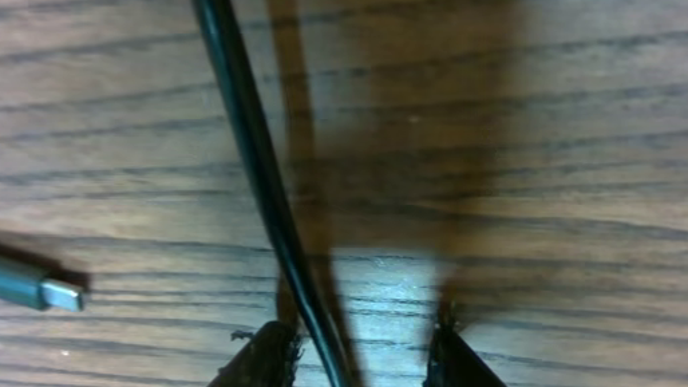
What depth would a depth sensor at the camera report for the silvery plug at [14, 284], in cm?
9.9 centimeters

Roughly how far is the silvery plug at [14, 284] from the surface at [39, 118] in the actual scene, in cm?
3.9 centimeters

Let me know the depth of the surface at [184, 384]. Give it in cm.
11.4 centimeters

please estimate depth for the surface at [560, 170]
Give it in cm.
7.8 centimeters

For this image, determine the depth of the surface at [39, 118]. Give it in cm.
8.8 centimeters

